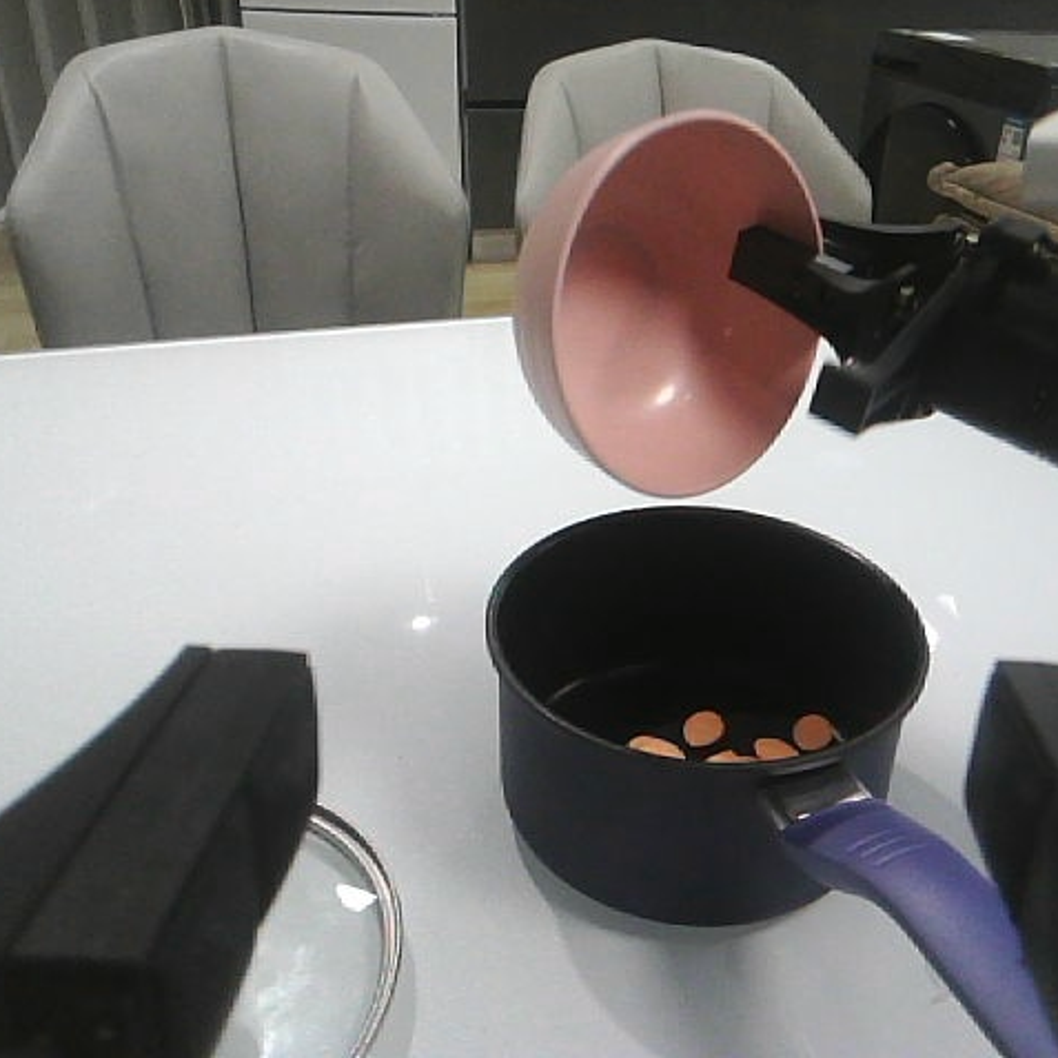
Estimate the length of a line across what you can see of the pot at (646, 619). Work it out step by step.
True size: about 14.9 cm
Opposite edges: (739, 921), (871, 563)
Apparent size = sqrt((871 - 739)^2 + (921 - 563)^2) = 382 px
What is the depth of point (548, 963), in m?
0.38
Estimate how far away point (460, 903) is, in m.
0.40
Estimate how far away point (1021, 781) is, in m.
0.10
